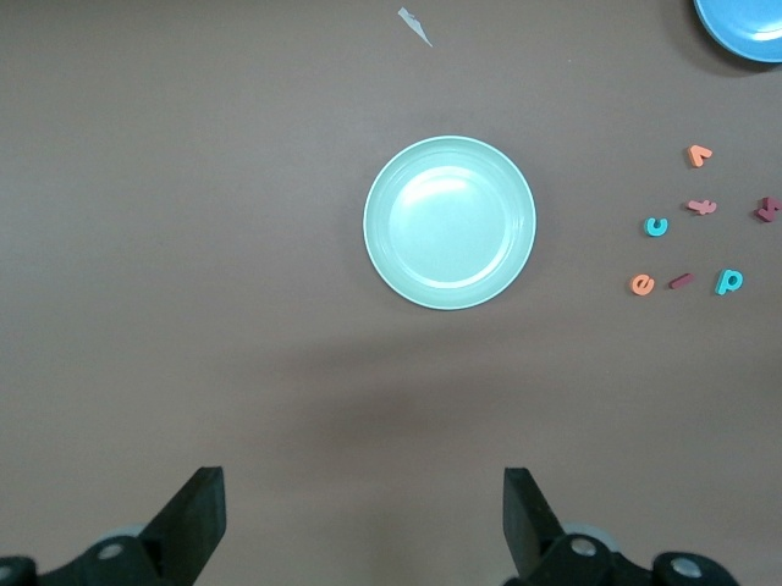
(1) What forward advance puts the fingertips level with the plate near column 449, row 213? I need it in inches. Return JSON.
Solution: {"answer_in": 16.1}
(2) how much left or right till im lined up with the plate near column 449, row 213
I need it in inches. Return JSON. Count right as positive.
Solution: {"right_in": 2.9}
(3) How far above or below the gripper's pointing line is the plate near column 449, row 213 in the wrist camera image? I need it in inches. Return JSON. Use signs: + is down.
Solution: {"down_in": -5.0}
